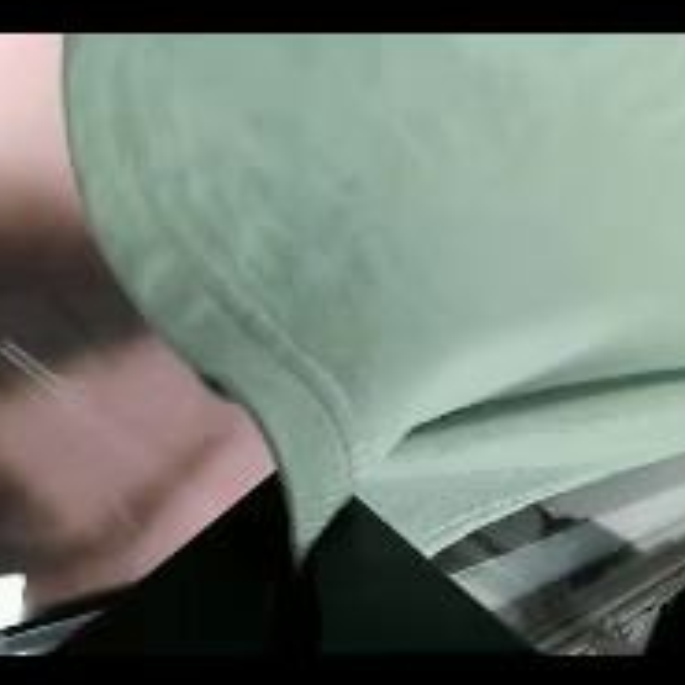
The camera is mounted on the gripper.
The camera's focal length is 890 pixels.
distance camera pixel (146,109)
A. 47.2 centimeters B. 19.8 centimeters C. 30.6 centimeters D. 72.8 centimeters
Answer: B
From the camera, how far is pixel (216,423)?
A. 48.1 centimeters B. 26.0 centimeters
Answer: B
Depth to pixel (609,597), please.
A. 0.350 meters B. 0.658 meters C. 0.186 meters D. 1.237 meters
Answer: B
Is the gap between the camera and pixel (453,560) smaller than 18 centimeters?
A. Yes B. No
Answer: B
